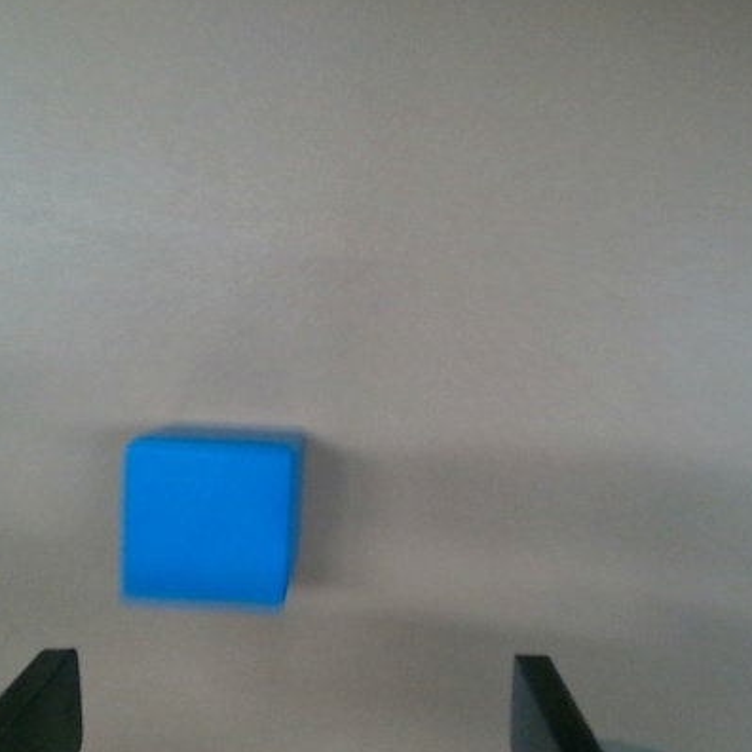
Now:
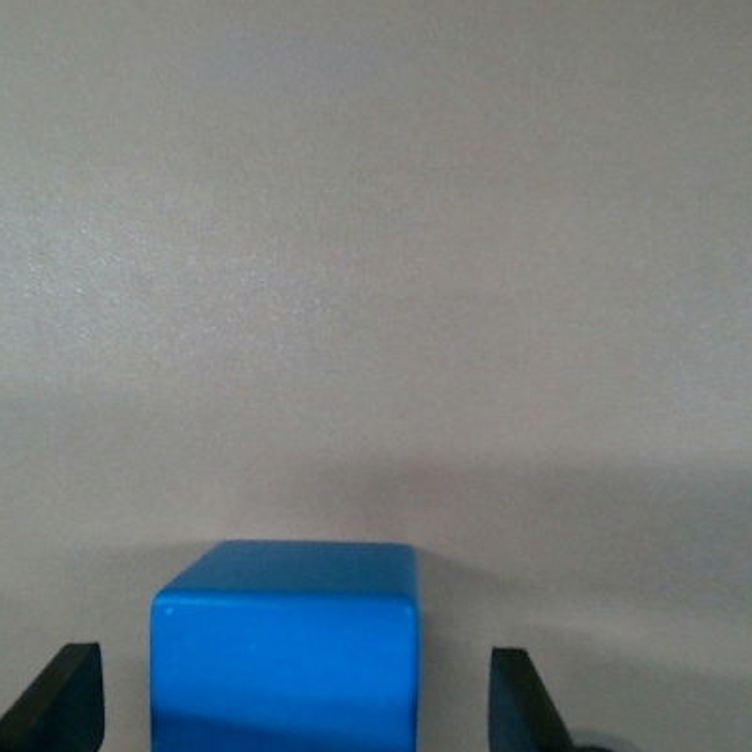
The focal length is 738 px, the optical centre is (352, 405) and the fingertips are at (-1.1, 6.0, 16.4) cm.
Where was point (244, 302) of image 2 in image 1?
[190, 257]
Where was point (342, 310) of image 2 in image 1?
[262, 266]
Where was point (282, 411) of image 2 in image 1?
[216, 334]
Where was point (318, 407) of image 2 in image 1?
[242, 333]
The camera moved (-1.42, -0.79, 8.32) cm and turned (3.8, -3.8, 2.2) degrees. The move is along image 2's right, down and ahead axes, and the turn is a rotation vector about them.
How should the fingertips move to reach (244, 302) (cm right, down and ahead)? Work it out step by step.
In image 1: (190, 257)
Lens distortion: small, but the shift is too small to rely on once the turn is undone
Depth by eye ≈ 18.6 cm
Right of the camera = (x - centre x) * depth / focal length = (244 - 352) * 18.6 / 738 = -2.7 cm
Down from the camera = (y - centre y) * depth / focal length = (302 - 405) * 18.6 / 738 = -2.6 cm
Offset = (right, down, depth) - fingertips = (-2.7, -2.6, 18.6) - (-1.1, 6.0, 16.4) = (-1.6, -8.6, 2.2) cm
Between the fingers? no
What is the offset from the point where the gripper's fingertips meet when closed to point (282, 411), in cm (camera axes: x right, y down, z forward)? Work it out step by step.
In image 1: (216, 334)
Lens distortion: small
With the camera's turn undone = (216, 334) rotated by (-3.8, 3.8, -2.2) degrees = (265, 388)
Shift in y = 388 - 411 = -23 px
Pixels from centre = 388 - 405 = -17 px
Depth = (focal length * move down - pixels from centre * move ahead) / shift = (738 * (-0.79) - (-17) * 8.32) / (-23) = (-583.02 - (-141.44)) / (-23) = -441.58 / (-23) = 19.2 cm
Right of the camera = (x - centre x) * depth / focal length = (282 - 352) * 19.2 / 738 = -1.8 cm
Down from the camera = (y - centre y) * depth / focal length = (411 - 405) * 19.2 / 738 = 0.2 cm
Offset = (right, down, depth) - fingertips = (-1.8, 0.2, 19.2) - (-1.1, 6.0, 16.4) = (-0.7, -5.8, 2.8) cm
Between the fingers? no
